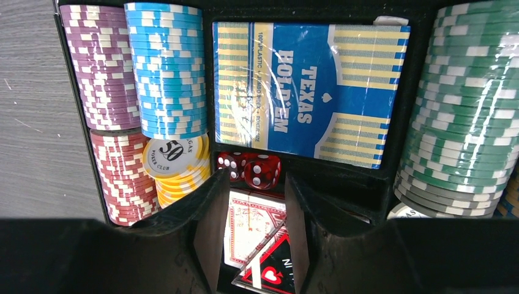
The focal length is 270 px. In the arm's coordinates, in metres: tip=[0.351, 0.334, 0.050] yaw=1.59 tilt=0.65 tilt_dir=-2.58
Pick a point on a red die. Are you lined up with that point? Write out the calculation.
Red die: at (262, 171)
Spot straight below the gripper: (261, 171)
Offset right in the picture ≈ 0.000 m
Offset up in the picture ≈ 0.001 m
Picture right, in the arm's axes = (cos(yaw), sin(yaw)) = (cos(1.59), sin(1.59)) = (-0.019, 1.000)
Picture up, in the arm's axes = (-sin(yaw), cos(yaw)) = (-1.000, -0.019)
Move = offset right · picture right + offset up · picture up = 0.000 · (-0.019, 1.000) + 0.001 · (-1.000, -0.019) = (-0.001, 0.000) m
Target = tip + move = (0.351, 0.334) + (-0.001, 0.000) = (0.350, 0.334) m
Distance to move = √((-0.001)² + 0.000²) = 0.001 m
Lined up (within 0.02 m)? 0.001 < 0.02, so yes
